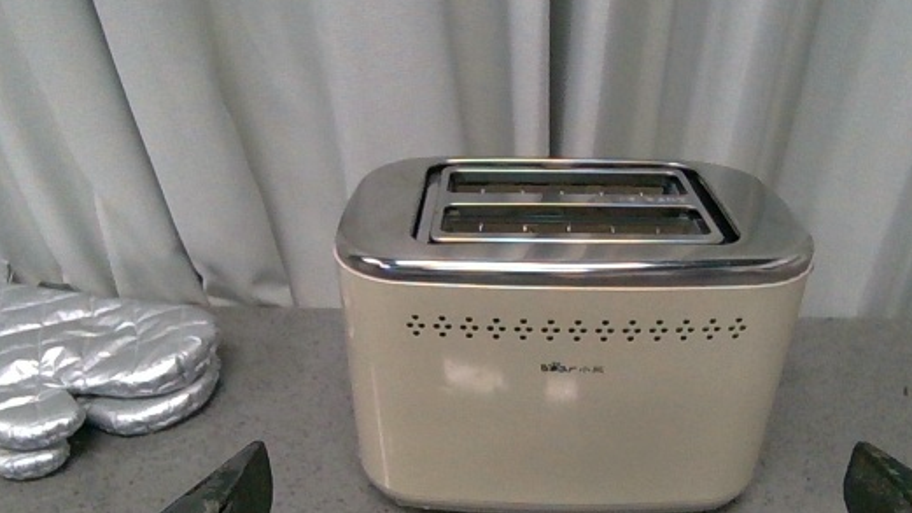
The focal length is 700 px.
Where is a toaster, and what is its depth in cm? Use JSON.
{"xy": [575, 338], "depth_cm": 34.8}
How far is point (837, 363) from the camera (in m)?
0.57
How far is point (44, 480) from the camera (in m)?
0.46
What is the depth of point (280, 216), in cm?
62.4
